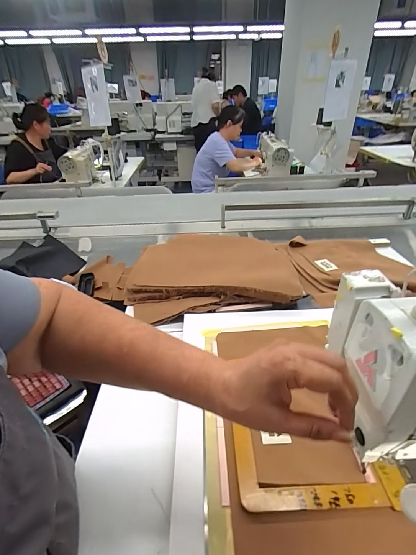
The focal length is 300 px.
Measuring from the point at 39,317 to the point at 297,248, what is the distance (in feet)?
2.583

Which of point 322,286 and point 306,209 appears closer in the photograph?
point 322,286

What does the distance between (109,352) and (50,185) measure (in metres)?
1.482

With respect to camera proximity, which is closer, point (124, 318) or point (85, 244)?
point (124, 318)

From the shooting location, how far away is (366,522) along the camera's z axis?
34.6 centimetres

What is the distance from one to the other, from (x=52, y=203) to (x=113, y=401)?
48.76 inches

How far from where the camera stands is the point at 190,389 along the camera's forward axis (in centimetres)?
28.3

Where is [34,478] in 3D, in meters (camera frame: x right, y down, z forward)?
(-0.119, 0.138, 0.205)

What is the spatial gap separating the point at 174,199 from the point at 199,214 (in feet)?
0.869

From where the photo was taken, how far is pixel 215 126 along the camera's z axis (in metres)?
2.307

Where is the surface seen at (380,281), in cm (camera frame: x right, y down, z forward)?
(19.4, 0.4, 33.6)

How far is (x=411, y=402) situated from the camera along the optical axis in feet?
0.814

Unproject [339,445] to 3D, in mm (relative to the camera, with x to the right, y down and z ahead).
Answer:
(186, 237, 421)

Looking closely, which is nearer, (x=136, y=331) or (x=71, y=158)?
(x=136, y=331)

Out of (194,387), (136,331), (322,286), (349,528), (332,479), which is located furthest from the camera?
(322,286)

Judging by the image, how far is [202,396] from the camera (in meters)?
0.278

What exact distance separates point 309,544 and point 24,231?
4.115 feet

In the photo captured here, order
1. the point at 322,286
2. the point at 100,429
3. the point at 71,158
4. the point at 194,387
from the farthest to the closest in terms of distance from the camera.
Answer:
the point at 71,158 → the point at 322,286 → the point at 100,429 → the point at 194,387

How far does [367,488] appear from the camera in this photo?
1.221ft

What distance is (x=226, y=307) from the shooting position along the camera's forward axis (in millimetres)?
699

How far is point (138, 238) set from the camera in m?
1.169

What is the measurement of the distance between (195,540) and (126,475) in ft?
0.436

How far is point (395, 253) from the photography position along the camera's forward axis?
3.157 feet
